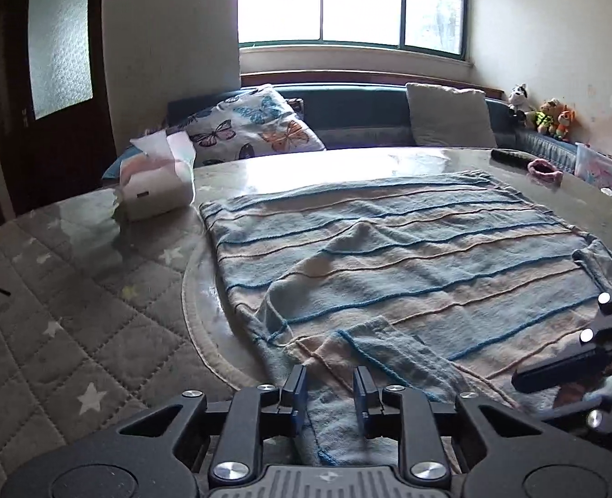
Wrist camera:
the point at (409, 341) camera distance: 18 cm
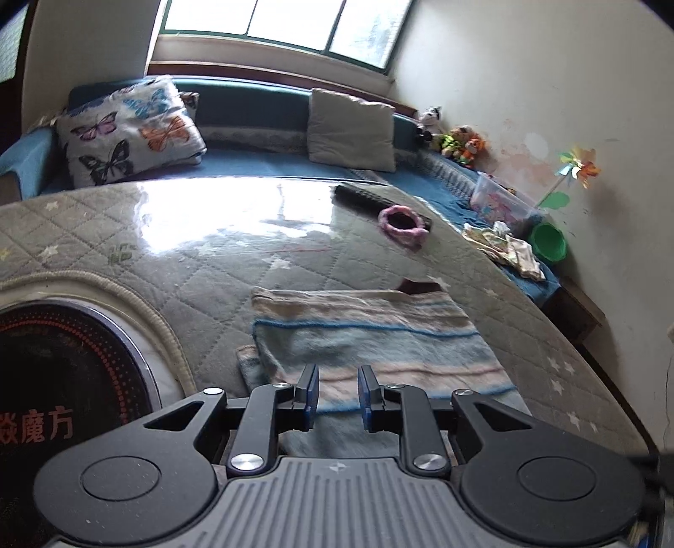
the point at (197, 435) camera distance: 7 cm
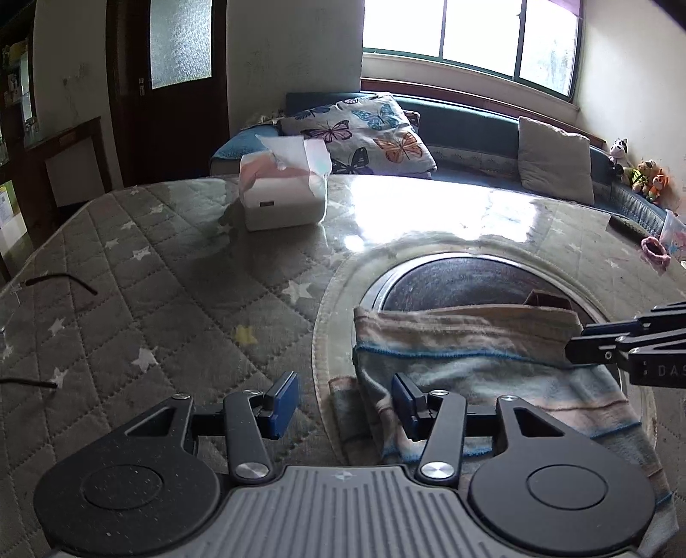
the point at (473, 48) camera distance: 180 cm
